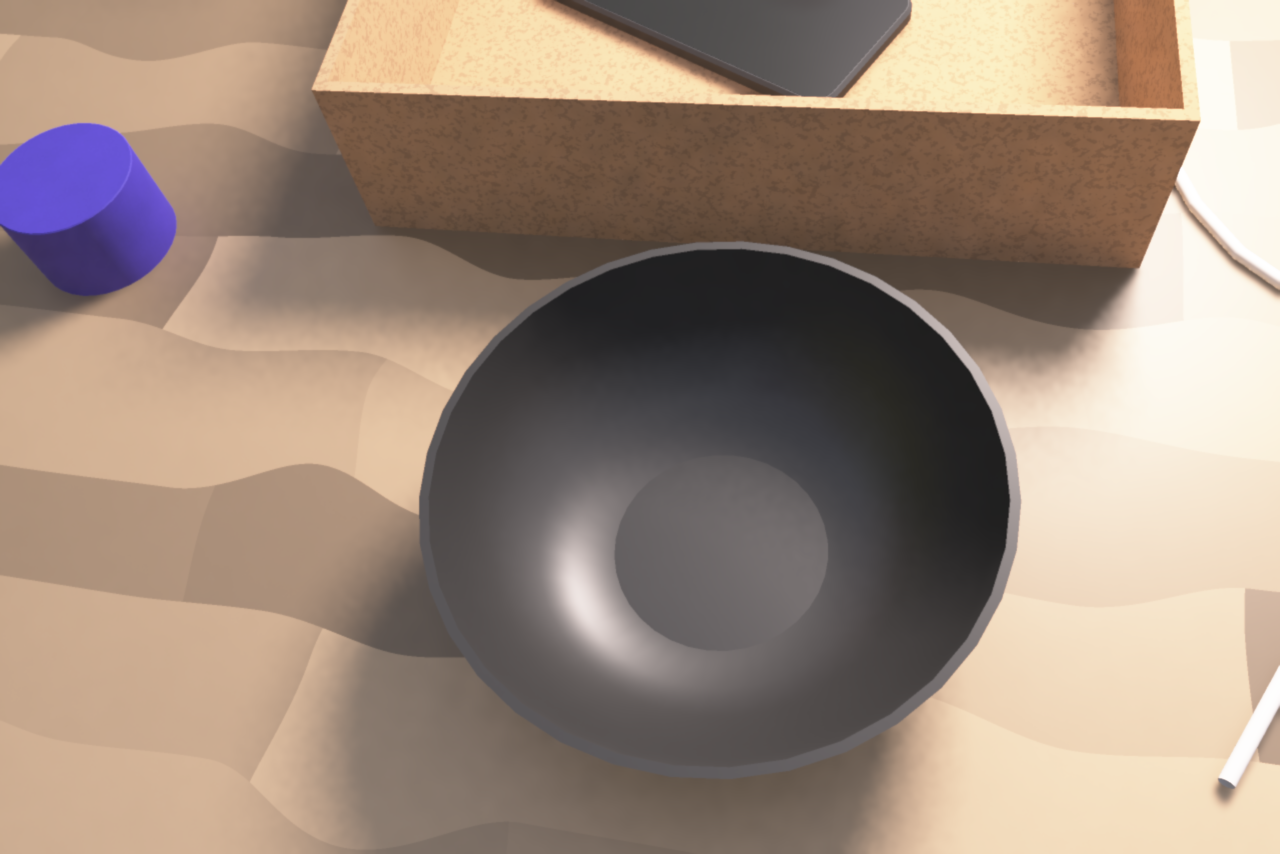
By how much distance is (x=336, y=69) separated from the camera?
16.77 inches

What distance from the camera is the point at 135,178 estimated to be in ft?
1.515

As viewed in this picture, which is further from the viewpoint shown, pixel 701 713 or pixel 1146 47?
pixel 1146 47

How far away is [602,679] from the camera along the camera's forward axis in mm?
359

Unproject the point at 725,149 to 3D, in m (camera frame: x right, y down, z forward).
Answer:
(0.030, -0.098, 0.411)

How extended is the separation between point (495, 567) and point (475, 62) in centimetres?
25.9

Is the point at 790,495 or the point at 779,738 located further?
the point at 790,495

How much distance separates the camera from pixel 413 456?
1.390 ft

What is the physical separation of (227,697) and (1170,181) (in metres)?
0.358

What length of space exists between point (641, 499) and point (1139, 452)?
169mm

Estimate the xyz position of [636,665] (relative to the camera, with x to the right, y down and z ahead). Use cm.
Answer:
(-0.1, 7.5, 36.8)

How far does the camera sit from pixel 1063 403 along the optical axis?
1.330 ft

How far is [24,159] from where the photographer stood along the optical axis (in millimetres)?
468

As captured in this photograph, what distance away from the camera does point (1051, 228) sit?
419 mm

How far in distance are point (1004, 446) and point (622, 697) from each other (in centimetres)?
13.6

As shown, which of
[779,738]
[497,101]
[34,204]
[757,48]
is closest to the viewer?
[779,738]

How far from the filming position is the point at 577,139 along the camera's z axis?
16.47 inches
